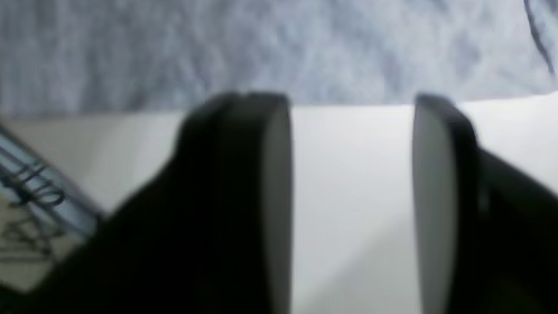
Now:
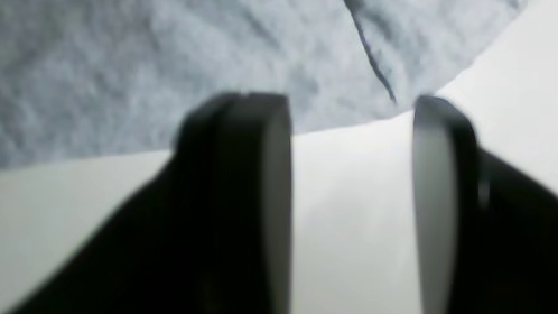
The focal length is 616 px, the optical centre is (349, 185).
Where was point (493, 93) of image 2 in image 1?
out of view
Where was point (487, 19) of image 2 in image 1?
out of view
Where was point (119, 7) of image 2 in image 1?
out of view
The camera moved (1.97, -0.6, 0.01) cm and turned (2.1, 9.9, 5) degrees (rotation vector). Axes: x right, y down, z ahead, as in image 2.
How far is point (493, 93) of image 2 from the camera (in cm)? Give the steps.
Same point in image 1: out of view, so can't triangulate
Depth by eye ≈ 41.1 cm
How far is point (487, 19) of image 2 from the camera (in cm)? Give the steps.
Same point in image 1: out of view, so can't triangulate
Depth by eye ≈ 38.7 cm
